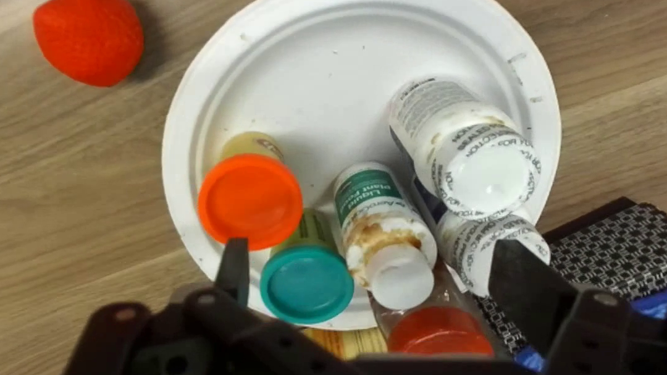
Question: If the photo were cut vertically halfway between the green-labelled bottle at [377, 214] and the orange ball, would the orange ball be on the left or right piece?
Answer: left

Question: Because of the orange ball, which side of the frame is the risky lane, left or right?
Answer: left

